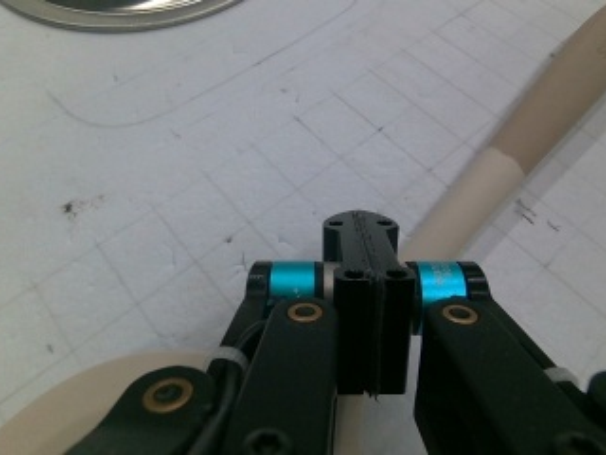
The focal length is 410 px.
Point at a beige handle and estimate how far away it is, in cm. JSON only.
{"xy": [593, 59], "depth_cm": 16.0}
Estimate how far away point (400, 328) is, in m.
0.073
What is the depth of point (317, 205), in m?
0.134
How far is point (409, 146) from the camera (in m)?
0.147
